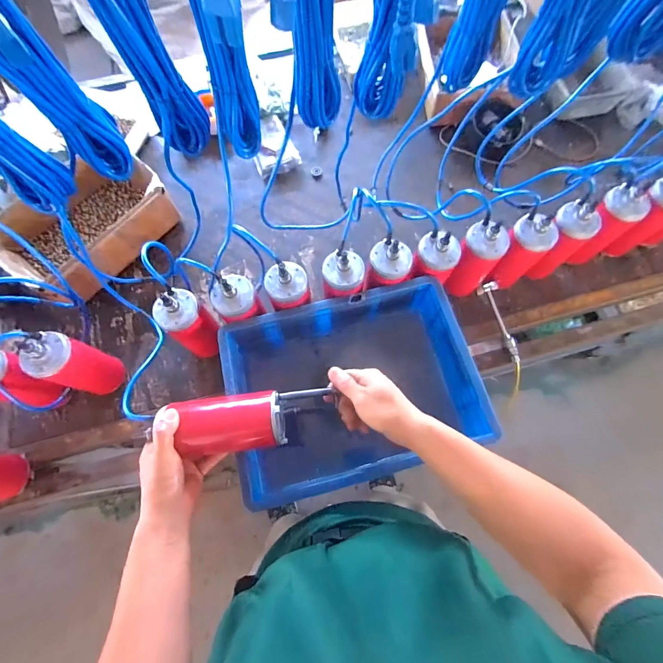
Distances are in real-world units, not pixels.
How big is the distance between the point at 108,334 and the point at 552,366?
148.0cm

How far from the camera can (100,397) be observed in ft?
2.199

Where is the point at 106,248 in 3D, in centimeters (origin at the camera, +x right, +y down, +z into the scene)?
(-45.1, -16.7, 68.0)

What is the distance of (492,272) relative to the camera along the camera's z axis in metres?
0.703

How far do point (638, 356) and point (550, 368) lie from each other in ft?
1.059

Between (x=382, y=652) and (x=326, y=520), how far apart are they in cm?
24.8

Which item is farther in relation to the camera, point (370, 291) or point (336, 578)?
point (370, 291)

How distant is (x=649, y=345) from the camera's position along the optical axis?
49.21 inches

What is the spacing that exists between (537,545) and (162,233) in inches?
33.83

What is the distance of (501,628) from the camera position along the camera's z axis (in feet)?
0.798

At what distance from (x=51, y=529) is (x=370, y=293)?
5.088 ft

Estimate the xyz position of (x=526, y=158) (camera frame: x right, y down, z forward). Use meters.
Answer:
(0.508, -0.449, 0.880)

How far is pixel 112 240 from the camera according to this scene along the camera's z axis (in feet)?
2.238

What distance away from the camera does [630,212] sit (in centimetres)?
61.5

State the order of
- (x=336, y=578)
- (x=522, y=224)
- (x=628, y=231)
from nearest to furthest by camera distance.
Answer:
(x=336, y=578), (x=522, y=224), (x=628, y=231)

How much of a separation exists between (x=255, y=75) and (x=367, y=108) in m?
0.545

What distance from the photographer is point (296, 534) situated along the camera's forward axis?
0.477 meters

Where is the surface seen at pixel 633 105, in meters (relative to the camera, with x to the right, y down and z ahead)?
(0.772, -0.576, 0.866)

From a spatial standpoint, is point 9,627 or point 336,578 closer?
point 336,578

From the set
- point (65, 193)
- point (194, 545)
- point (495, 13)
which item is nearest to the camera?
point (495, 13)

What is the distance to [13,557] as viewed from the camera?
1.225 metres

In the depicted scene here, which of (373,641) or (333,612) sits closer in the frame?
(373,641)

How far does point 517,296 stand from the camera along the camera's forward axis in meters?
0.755
